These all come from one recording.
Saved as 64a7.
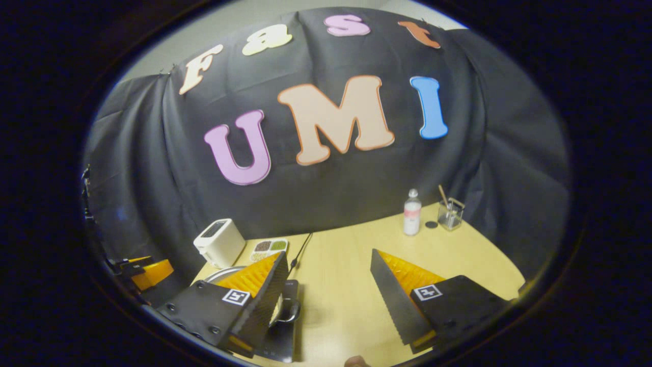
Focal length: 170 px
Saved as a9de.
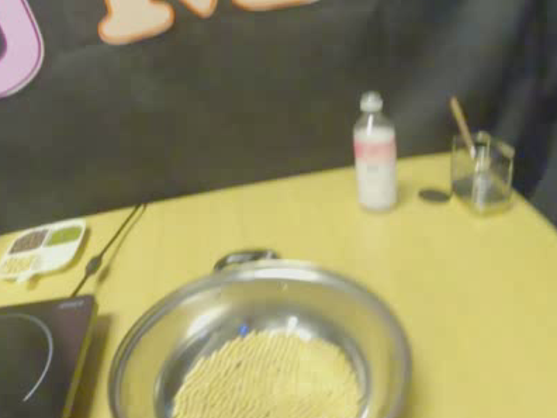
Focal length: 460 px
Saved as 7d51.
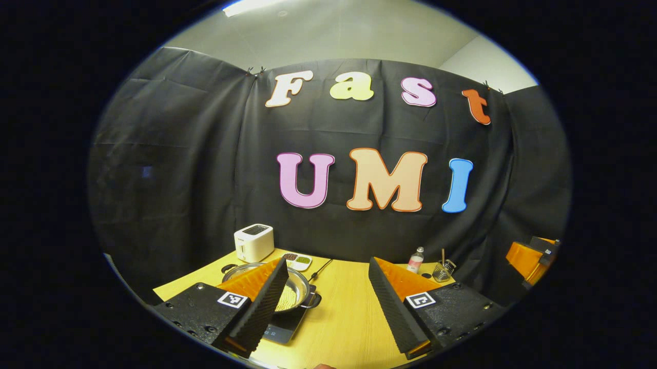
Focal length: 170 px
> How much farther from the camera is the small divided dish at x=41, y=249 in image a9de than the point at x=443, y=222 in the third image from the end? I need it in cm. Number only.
21.6
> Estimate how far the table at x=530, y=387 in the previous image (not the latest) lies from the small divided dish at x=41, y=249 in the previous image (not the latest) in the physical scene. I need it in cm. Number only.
77.7
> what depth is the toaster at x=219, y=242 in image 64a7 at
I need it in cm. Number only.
51.6
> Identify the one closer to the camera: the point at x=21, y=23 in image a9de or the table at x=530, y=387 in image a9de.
table at x=530, y=387 in image a9de
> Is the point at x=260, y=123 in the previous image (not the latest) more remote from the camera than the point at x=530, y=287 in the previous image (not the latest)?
yes
